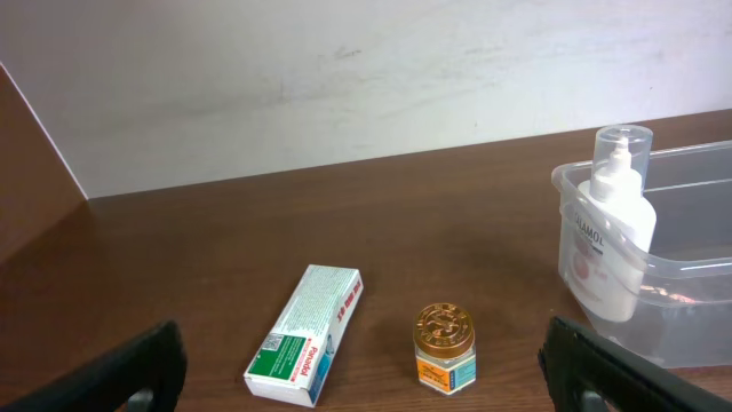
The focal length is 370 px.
Question: Need to know: does aligning with the box at (286,373) require a leftward move of the jaws? Return a boolean.
Answer: True

Question: Given the gripper's current pointing direction, how far ahead of the fingertips is the small gold-lidded jar at (443,324)? Tell me briefly.
Answer: 11.3cm or so.

Question: To point directly at the box at (286,373), which way does the arm need to shift in the wrist camera view, upward or downward? Tell me briefly.
Answer: Down, as the camera sees it.

Question: Follow the gripper's pointing line: does it get within 4.9cm of the small gold-lidded jar at (443,324)? Return a boolean.
Answer: False

Question: Which side would I find the white pump bottle at (606,279) on relative to my fingers, left or right? Tell me briefly.
Answer: Looks like right.

Question: Report the depth value at the box at (286,373). Tell me briefly.
Answer: The depth is 25.2cm.

